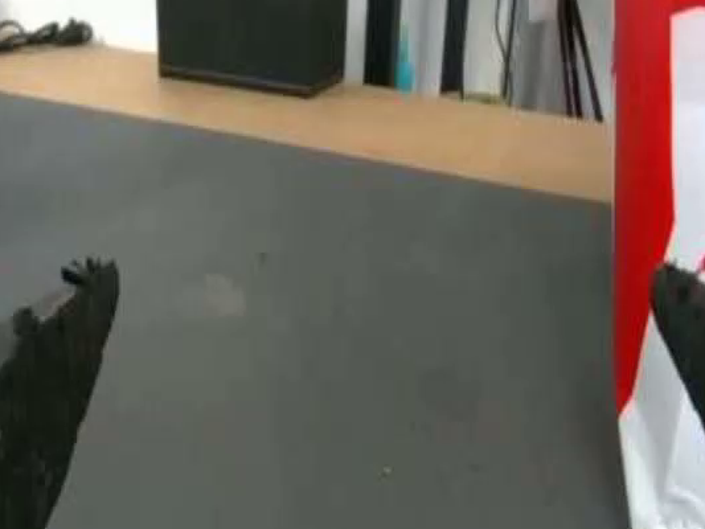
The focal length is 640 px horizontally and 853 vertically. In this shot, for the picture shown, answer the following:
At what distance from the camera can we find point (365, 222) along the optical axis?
1.558 feet

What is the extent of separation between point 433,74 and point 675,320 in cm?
145.4

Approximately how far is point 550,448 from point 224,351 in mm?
164

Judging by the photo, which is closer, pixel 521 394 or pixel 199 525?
pixel 199 525

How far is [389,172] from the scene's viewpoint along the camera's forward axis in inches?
22.16

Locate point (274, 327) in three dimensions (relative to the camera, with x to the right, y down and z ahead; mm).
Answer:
(-43, 27, 355)

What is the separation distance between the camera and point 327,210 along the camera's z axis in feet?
1.604

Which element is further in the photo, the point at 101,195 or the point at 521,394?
the point at 101,195

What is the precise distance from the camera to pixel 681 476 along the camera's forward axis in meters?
0.208

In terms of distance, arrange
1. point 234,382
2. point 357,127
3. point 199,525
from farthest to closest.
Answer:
point 357,127 → point 234,382 → point 199,525

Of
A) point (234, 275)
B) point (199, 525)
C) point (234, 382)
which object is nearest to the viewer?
point (199, 525)

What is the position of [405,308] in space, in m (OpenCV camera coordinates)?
(0.031, 0.020, 0.379)

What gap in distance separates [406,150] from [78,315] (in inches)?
20.67

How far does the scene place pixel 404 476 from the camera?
0.268m

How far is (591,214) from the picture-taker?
20.41 inches

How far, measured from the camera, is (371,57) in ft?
3.179

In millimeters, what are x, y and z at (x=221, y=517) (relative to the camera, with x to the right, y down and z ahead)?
(-50, 74, 245)

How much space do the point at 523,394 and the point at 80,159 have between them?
405mm

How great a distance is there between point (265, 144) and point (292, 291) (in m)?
0.238

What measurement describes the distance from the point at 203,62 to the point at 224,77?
0.100ft

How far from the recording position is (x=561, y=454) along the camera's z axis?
0.285 meters

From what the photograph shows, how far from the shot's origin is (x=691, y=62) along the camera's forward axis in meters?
0.194

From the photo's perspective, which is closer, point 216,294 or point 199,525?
point 199,525
